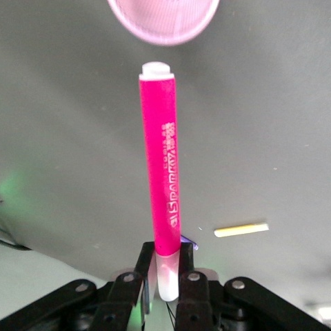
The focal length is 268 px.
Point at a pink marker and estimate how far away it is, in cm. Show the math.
Position in the image: (159, 179)
Endpoints: (149, 182), (179, 180)
Apparent span = √((179 − 149)² + (182 − 180)²) = 30 px
Real span ≈ 1.4 cm
Distance = focal length × real span / apparent span = 268 × 1.4 / 30 = 12.5 cm
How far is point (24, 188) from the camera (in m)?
0.568
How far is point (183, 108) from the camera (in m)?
0.399
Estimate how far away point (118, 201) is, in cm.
59.1
